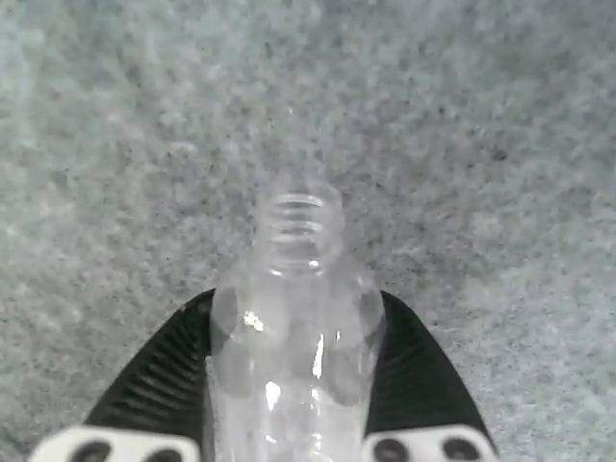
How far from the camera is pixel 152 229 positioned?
0.125 m

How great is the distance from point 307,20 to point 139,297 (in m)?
0.093

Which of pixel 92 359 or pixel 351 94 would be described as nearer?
pixel 351 94

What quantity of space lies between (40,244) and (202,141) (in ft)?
0.196

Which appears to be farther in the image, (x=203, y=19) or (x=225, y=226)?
(x=225, y=226)

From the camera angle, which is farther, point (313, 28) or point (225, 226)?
point (225, 226)

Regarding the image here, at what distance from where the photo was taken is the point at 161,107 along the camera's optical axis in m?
0.111

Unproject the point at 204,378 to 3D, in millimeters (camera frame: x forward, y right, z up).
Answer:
(96, -25, -32)

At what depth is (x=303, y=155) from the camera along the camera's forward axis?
0.378ft

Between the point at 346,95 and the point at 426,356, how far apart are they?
6.6 cm

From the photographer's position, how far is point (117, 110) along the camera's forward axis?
0.112m

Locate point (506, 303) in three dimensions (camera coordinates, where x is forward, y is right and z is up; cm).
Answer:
(13.3, 5.8, -2.2)

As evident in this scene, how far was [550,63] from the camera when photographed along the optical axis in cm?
10.4

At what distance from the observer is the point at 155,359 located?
0.318 ft

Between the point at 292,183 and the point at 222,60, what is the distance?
3.5 cm

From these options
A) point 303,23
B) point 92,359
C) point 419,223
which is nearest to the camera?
point 303,23

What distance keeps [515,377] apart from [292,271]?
8.5 cm

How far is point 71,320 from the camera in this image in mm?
139

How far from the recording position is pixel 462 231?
12.3 centimetres

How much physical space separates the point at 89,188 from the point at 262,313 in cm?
5.9

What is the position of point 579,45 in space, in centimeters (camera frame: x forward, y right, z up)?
(10.2, 6.2, 4.4)

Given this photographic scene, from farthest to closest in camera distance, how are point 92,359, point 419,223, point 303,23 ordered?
point 92,359
point 419,223
point 303,23

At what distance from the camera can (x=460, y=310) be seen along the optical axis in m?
0.134
